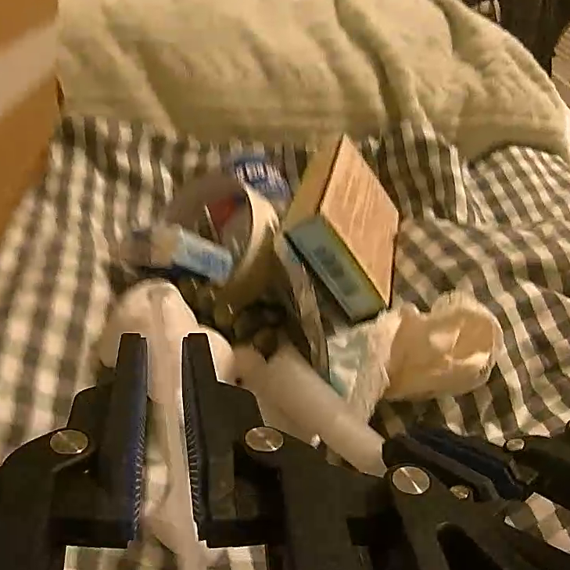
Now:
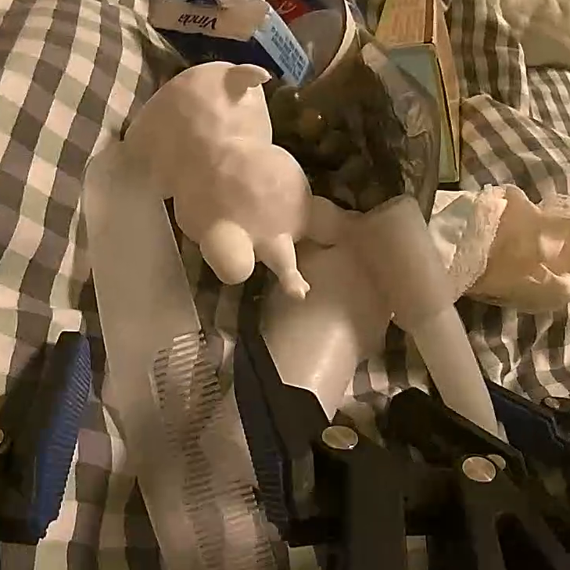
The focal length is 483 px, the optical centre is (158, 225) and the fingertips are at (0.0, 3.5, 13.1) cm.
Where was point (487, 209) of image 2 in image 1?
[377, 334]
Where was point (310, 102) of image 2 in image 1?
[225, 298]
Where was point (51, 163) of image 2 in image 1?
[51, 373]
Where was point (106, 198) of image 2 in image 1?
[91, 387]
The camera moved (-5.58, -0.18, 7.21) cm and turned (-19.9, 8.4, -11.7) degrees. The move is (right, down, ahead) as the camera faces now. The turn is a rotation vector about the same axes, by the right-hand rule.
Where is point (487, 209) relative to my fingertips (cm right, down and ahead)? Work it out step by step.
Match in image 1: (377, 334)
Lens distortion: too large to triangulate
Depth ≈ 14.8 cm
Right of the camera ≈ 12.1 cm
Down from the camera ≈ -0.6 cm
From the fingertips = (right, down, depth) - fingertips = (12.1, -0.6, 14.8) - (0.0, 3.5, 13.1) = (12.1, -4.1, 1.7) cm
Between the fingers? no
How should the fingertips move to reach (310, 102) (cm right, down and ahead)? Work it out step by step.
Match in image 1: (225, 298)
Lens distortion: large, but it mostly cancels out here
With the camera's turn undone = (225, 298) rotated by (19.9, -8.4, 11.7) degrees = (155, 134)
Shift in x = 155 - 310 = -155 px
Pixels from centre = 155 - 158 = -3 px
Depth = (focal length · move right - pixels from centre · move ahead) / shift = (483 · (-5.58) - (-3) · 7.21) / (-155) = (-2695.14 - (-21.63)) / (-155) = -2673.51 / (-155) = 17.2 cm
Right of the camera ≈ 5.8 cm
Down from the camera ≈ -4.7 cm
From the fingertips = (right, down, depth) - fingertips = (5.8, -4.7, 17.2) - (0.0, 3.5, 13.1) = (5.8, -8.2, 4.1) cm
Between the fingers? no
